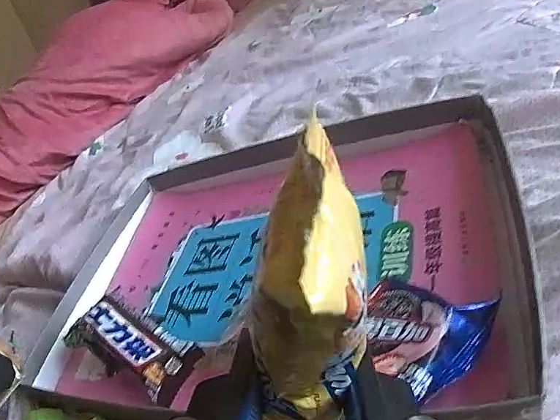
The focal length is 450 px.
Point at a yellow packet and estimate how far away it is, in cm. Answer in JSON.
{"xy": [307, 309], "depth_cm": 7.1}
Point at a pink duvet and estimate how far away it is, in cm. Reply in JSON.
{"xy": [120, 48], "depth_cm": 77.2}
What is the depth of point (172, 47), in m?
0.86
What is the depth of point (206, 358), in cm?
24.1
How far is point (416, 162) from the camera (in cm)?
29.9
